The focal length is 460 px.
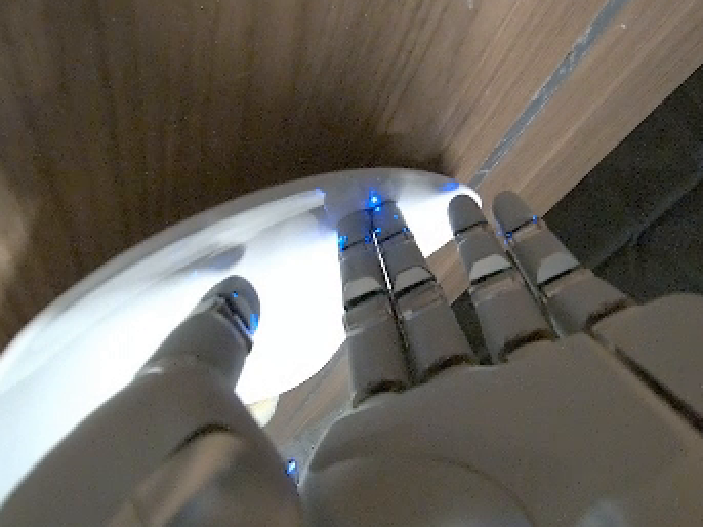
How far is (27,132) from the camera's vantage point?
0.081 metres

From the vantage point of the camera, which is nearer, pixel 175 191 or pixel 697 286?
pixel 175 191

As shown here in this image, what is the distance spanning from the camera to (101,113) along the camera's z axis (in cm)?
8.4

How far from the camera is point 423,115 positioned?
14.0cm

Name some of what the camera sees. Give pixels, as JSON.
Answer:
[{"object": "plate", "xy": [97, 349]}]

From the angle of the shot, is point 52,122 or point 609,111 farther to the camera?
point 609,111

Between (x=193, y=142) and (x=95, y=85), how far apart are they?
24mm

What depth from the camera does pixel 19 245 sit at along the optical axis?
10.0cm

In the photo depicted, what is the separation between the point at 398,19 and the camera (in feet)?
0.334

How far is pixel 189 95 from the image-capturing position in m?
0.091

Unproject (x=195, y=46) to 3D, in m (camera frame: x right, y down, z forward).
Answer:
(-0.028, -0.036, 0.083)

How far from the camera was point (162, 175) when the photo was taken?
104 mm

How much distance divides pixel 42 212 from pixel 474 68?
11.5 centimetres

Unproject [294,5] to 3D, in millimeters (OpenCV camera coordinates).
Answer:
(-11, -45, 86)

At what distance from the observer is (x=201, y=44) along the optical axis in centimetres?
8.3

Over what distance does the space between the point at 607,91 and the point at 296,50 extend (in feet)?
0.569

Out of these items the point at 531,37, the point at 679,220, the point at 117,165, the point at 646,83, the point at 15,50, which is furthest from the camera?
the point at 679,220

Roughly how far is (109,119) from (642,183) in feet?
1.618
